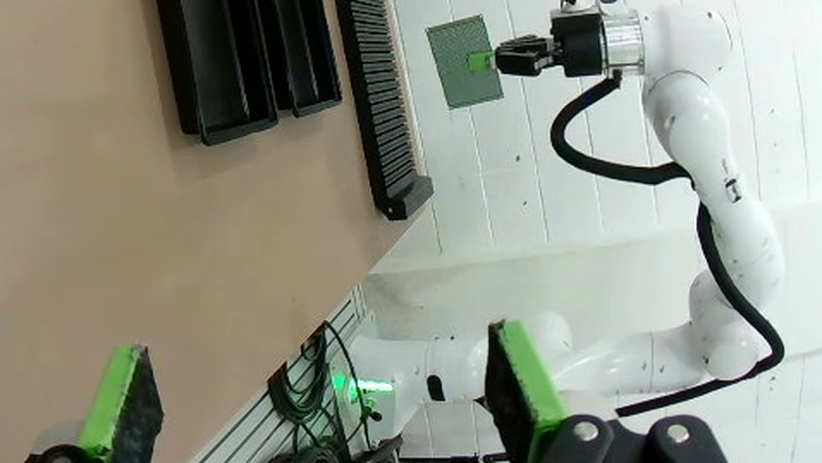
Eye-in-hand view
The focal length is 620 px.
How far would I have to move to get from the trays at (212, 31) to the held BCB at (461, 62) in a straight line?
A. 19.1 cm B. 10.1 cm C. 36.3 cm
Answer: C.
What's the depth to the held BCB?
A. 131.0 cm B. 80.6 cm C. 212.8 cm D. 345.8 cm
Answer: B.
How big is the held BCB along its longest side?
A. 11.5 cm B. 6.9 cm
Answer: A.
